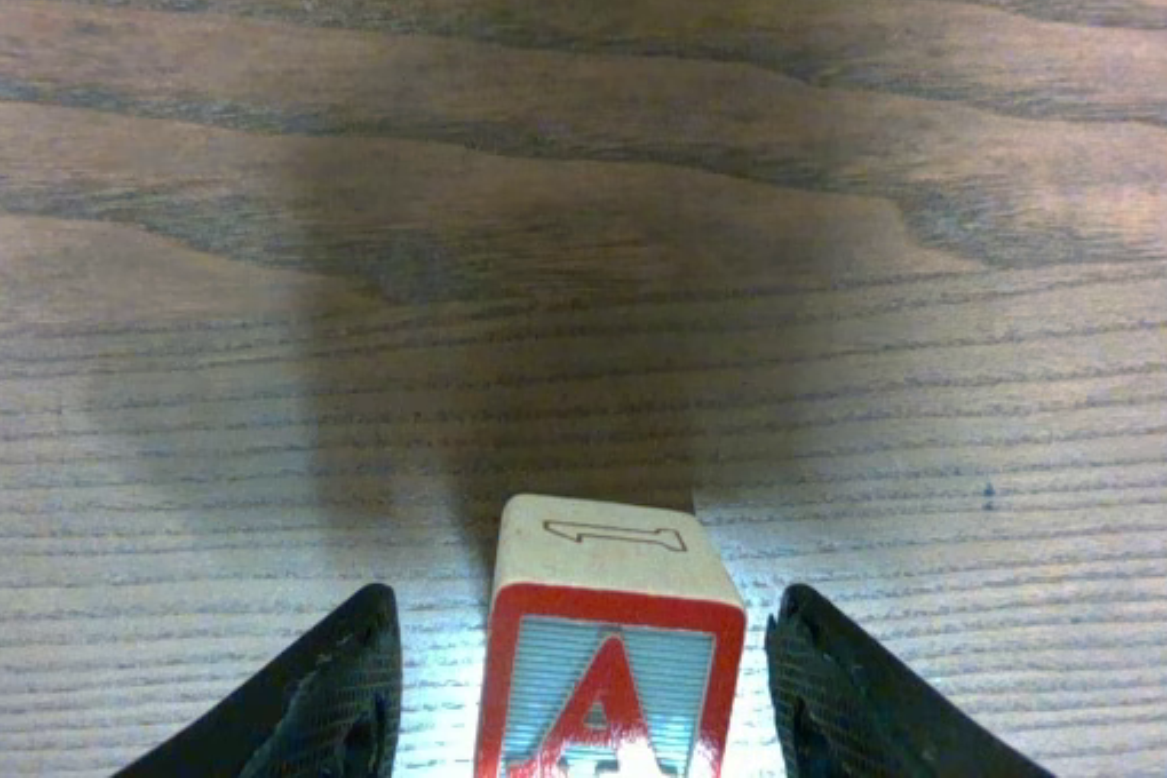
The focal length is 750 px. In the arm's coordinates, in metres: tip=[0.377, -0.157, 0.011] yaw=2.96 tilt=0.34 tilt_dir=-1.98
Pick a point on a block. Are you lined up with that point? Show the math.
Block: at (616, 621)
Where the gripper would land: (572, 629)
Error right in the image ≈ 0.005 m
Error up in the image ≈ 0.007 m
Image right, in the arm's axes = (cos(yaw), sin(yaw)) = (cos(2.96), sin(2.96)) = (-0.984, 0.181)
Image up, in the arm's axes = (-sin(yaw), cos(yaw)) = (-0.181, -0.984)
Move = error right × image right + error up × image up = 0.005 × (-0.984, 0.181) + 0.007 × (-0.181, -0.984) = (-0.006, -0.006) m
Goal = tip + move = (0.377, -0.157) + (-0.006, -0.006) = (0.371, -0.163) m
Length of the move = √((-0.006)² + (-0.006)²) = 0.008 m
Lined up (within 0.02 m)? 0.008 < 0.02, so yes
